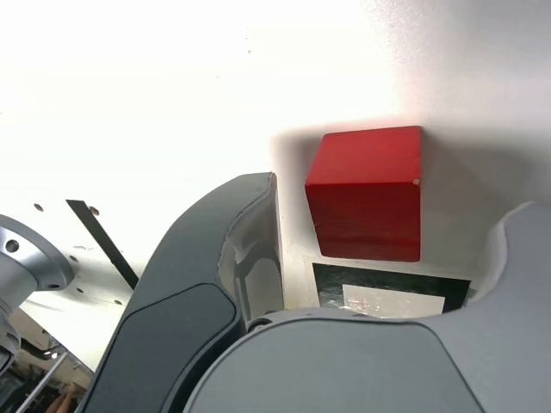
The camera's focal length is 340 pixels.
Operator: need width of the red cube
(A) 0.022 m (B) 0.007 m (C) 0.013 m (D) 0.038 m
Robot: (D) 0.038 m
Operator: Sanity check: how long is the red cube really?
(A) 0.026 m (B) 0.012 m (C) 0.053 m
Robot: (C) 0.053 m
Operator: I want the one farther from the camera, the straight black strip located at x=79, y=206 or the red cube.
(A) the straight black strip (B) the red cube
Robot: (A) the straight black strip
